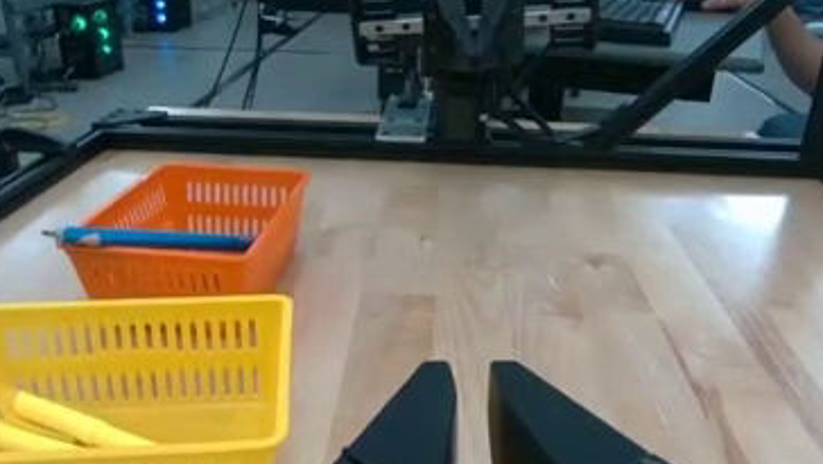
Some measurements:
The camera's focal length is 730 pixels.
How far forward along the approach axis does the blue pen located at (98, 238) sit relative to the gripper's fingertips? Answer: In the pointing direction, the distance still to close between the jaws and the blue pen located at (98, 238) is 0.290 metres.
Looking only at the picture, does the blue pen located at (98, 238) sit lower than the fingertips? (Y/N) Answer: N.
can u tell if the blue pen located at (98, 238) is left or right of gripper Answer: To center on the blue pen located at (98, 238), the arm must translate left.
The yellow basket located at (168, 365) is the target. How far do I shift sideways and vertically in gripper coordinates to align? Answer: The alignment correction needed for the yellow basket located at (168, 365) in the tool frame is 0.128 metres left and 0.110 metres down.
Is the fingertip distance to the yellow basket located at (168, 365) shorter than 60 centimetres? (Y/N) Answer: Y.
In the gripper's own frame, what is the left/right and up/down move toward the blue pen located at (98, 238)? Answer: Aligning the claw with the blue pen located at (98, 238) in the tool frame takes 0.183 metres left and 0.066 metres down.
